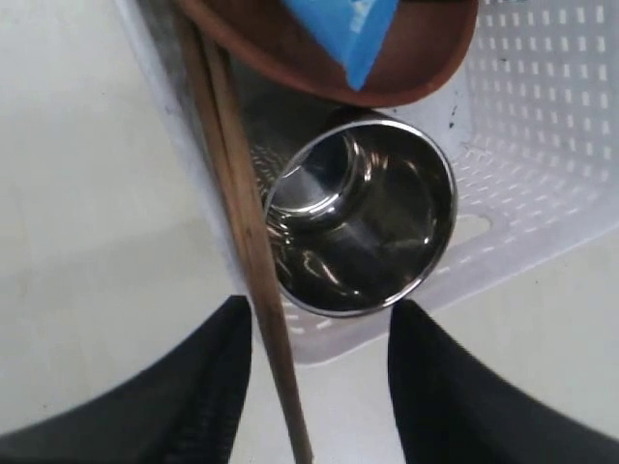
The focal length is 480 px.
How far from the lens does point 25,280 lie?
202mm

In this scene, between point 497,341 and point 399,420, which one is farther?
point 497,341

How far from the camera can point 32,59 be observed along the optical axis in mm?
179

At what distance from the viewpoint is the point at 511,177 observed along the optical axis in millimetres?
221

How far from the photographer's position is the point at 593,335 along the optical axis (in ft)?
1.057

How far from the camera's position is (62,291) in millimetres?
208

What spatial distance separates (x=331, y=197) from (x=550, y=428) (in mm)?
152

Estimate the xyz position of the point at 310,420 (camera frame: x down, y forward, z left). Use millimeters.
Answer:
(118, 273, -1)

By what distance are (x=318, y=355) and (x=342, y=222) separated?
6.3cm

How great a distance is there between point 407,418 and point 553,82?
0.501 ft

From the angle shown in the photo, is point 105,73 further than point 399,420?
Yes

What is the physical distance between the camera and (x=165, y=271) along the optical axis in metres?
0.220

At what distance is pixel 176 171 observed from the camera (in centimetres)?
20.7

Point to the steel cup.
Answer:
(363,217)

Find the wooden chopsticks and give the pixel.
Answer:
(243, 214)

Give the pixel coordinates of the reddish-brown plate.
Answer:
(387, 58)

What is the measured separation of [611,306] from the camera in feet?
1.047

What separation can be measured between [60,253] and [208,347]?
14.4 centimetres

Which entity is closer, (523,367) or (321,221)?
(321,221)

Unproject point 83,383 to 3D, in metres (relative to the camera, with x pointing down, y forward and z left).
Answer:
(0.079, 0.225, 0.105)
